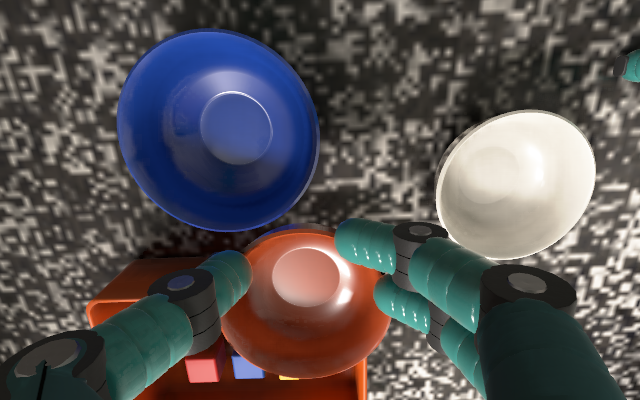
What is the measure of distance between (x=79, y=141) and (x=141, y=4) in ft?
0.298

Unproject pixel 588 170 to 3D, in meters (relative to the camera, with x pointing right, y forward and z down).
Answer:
(0.142, 0.182, -0.016)

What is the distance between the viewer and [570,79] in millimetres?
201

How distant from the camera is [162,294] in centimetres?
9.5

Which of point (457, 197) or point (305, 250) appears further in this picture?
point (457, 197)

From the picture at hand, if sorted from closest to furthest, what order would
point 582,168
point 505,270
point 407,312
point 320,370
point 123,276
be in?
point 505,270 → point 407,312 → point 320,370 → point 582,168 → point 123,276

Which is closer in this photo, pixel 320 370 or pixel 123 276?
pixel 320 370

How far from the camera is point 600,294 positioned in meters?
0.249

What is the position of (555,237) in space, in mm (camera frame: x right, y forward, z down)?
(132, 193, 21)

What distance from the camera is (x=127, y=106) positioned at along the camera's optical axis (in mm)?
167

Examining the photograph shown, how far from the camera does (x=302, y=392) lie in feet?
0.873

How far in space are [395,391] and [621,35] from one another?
0.284 meters

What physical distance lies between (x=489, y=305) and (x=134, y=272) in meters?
0.213

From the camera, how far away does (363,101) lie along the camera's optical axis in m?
0.205

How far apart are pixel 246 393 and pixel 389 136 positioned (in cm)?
22.1

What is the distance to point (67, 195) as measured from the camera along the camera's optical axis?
225 millimetres

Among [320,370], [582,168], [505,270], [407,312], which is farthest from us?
[582,168]

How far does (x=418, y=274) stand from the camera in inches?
3.63

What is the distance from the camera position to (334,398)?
260 mm

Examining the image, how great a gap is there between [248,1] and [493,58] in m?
0.141

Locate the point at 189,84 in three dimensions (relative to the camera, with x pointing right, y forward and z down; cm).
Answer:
(-7.2, 19.0, -6.4)

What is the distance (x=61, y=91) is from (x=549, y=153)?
0.945 feet

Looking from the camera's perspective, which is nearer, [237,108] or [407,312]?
[407,312]
